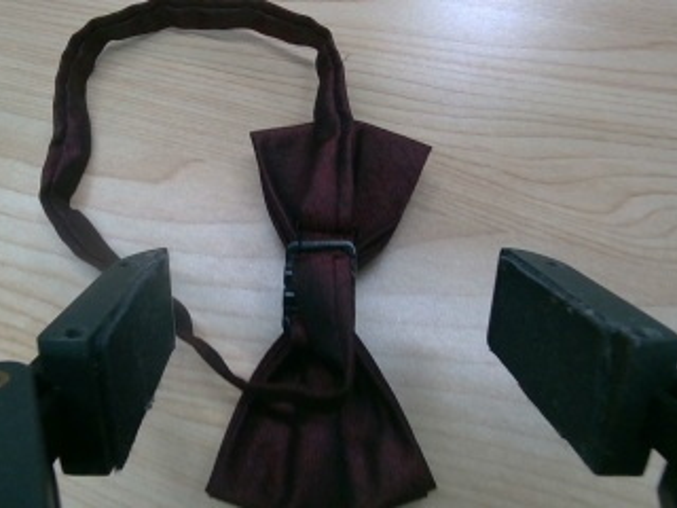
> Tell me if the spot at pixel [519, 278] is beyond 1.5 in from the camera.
Yes.
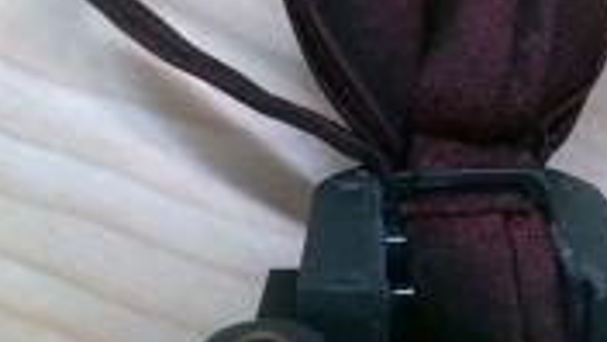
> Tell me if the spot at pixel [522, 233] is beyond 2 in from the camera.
Yes.
